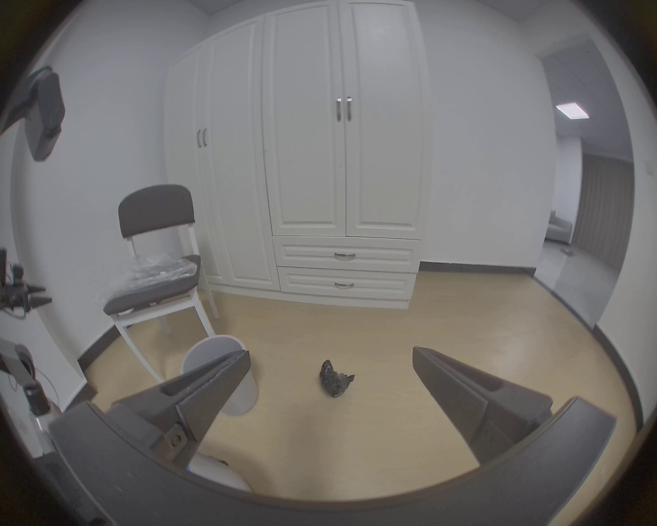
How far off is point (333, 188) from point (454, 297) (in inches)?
43.69

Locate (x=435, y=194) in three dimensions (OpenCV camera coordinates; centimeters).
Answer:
(83.1, -53.8, 120.6)

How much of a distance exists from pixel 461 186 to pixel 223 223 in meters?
1.717

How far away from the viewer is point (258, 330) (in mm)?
893

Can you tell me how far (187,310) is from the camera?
3.306 ft

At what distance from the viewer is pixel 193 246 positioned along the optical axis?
0.760m

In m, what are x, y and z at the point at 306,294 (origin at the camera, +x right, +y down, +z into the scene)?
(-0.135, 0.189, 1.087)

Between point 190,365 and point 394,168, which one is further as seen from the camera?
point 394,168

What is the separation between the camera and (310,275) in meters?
1.019

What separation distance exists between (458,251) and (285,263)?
1.434m

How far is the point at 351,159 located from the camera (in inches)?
28.71

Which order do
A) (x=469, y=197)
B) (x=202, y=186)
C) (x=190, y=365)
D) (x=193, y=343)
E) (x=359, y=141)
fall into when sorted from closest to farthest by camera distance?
(x=190, y=365), (x=359, y=141), (x=193, y=343), (x=202, y=186), (x=469, y=197)

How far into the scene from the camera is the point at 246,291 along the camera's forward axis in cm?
116.5

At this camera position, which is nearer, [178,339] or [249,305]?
[178,339]

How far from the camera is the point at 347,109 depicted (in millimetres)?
628

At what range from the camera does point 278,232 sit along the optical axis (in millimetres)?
935

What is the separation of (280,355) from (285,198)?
75.9 centimetres

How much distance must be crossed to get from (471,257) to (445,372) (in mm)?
1789

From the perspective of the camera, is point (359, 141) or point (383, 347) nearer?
point (359, 141)

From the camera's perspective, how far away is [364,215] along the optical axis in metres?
0.830

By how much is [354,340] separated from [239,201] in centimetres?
95.3

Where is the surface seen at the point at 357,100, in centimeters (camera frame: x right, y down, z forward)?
(12.8, -71.6, 60.6)

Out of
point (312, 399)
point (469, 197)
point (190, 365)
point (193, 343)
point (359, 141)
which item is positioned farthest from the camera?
point (469, 197)
